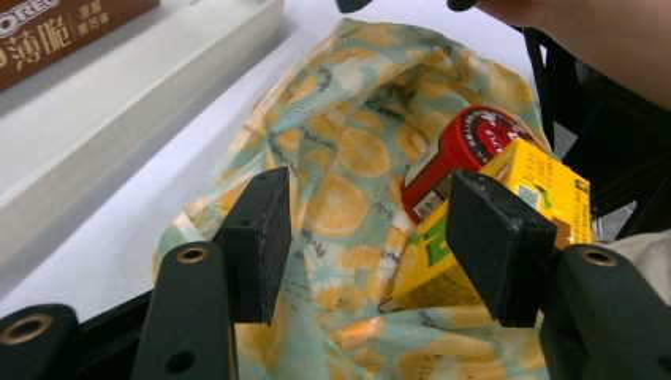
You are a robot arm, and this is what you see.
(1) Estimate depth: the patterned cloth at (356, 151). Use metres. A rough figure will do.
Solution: I'd say 0.27 metres.
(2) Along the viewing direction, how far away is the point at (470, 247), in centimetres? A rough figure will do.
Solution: I'd say 9 centimetres.
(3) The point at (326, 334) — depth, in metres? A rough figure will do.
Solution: Roughly 0.13 metres from the viewpoint.
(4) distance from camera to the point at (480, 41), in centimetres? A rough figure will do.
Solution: The depth is 42 centimetres.
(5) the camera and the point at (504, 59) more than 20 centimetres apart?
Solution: Yes.
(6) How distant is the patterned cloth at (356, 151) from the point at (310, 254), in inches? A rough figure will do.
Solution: My estimate is 4 inches.
